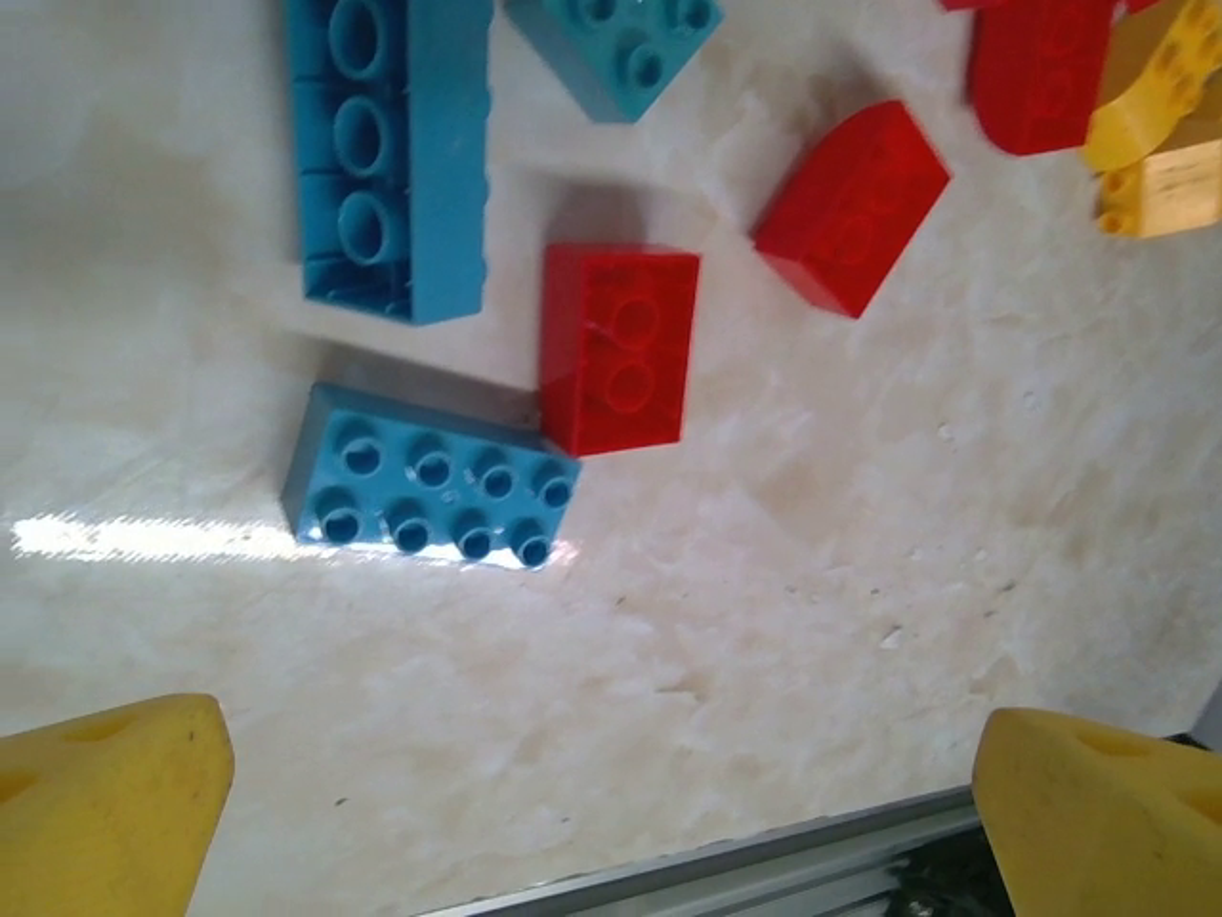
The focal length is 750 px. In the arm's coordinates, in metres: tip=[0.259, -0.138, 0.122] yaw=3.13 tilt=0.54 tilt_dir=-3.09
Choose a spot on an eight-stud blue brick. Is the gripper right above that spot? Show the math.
Eight-stud blue brick: at (430, 480)
Where the gripper would land: (393, 475)
Gap right in the picture: about 0.007 m
Gap up in the picture: about -0.002 m
Picture right, in the arm's axes = (cos(yaw), sin(yaw)) = (cos(3.13), sin(3.13)) = (-1.000, 0.012)
Picture up, in the arm's axes = (-sin(yaw), cos(yaw)) = (-0.012, -1.000)
Move = gap right * picture right + gap up * picture up = 0.007 * (-1.000, 0.012) + (-0.002) * (-0.012, -1.000) = (-0.007, 0.002) m
New position = tip + move = (0.259, -0.138) + (-0.007, 0.002) = (0.252, -0.136) m
Length of the move = sqrt((-0.007)^2 + 0.002^2) = 0.007 m
Lined up (within 0.02 m)? 0.007 < 0.02, so yes
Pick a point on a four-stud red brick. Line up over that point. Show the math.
Four-stud red brick: at (615, 348)
Where the gripper would land: (393, 475)
Gap right in the picture: about 0.055 m
Gap up in the picture: about 0.023 m
Picture right, in the arm's axes = (cos(yaw), sin(yaw)) = (cos(3.13), sin(3.13)) = (-1.000, 0.012)
Picture up, in the arm's axes = (-sin(yaw), cos(yaw)) = (-0.012, -1.000)
Move = gap right * picture right + gap up * picture up = 0.055 * (-1.000, 0.012) + 0.023 * (-0.012, -1.000) = (-0.055, -0.022) m
New position = tip + move = (0.259, -0.138) + (-0.055, -0.022) = (0.204, -0.160) m
Length of the move = sqrt((-0.055)^2 + (-0.022)^2) = 0.059 m
Lined up before moving (within 0.02 m)? 0.059 >= 0.02, so no
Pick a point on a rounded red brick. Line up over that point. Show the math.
Rounded red brick: at (850, 203)
Where the gripper would land: (393, 475)
Gap right in the picture: about 0.122 m
Gap up in the picture: about 0.052 m
Picture right, in the arm's axes = (cos(yaw), sin(yaw)) = (cos(3.13), sin(3.13)) = (-1.000, 0.012)
Picture up, in the arm's axes = (-sin(yaw), cos(yaw)) = (-0.012, -1.000)
Move = gap right * picture right + gap up * picture up = 0.122 * (-1.000, 0.012) + 0.052 * (-0.012, -1.000) = (-0.123, -0.051) m
New position = tip + move = (0.259, -0.138) + (-0.123, -0.051) = (0.136, -0.189) m
Length of the move = sqrt((-0.123)^2 + (-0.051)^2) = 0.133 m
Lined up before moving (within 0.02 m)? 0.133 >= 0.02, so no
